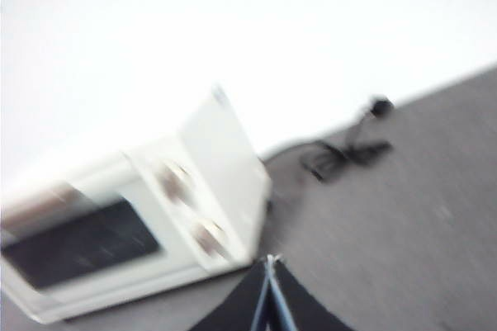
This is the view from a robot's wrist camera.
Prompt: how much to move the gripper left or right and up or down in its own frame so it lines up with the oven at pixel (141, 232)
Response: left: 15 cm; down: 13 cm

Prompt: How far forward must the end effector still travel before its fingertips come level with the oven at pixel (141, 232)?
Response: 28 cm

